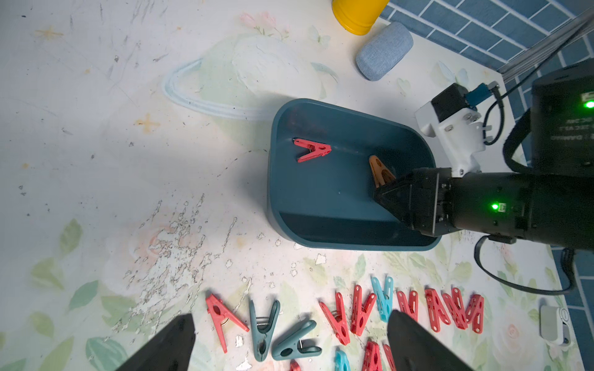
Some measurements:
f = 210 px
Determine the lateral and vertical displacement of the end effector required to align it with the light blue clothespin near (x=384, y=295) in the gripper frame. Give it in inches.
5.3 in to the right and 6.4 in down
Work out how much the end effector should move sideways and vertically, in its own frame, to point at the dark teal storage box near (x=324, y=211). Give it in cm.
4.8 cm to the right and 6.2 cm down
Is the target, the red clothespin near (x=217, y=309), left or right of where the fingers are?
Left
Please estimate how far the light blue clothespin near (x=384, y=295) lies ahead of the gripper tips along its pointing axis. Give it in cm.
14.3 cm
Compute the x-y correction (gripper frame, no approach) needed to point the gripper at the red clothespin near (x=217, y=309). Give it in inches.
3.1 in to the left and 4.4 in down
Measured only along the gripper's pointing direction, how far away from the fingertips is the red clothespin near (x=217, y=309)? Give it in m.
0.086 m
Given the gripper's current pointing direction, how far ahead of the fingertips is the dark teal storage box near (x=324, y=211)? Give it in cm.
19.2 cm
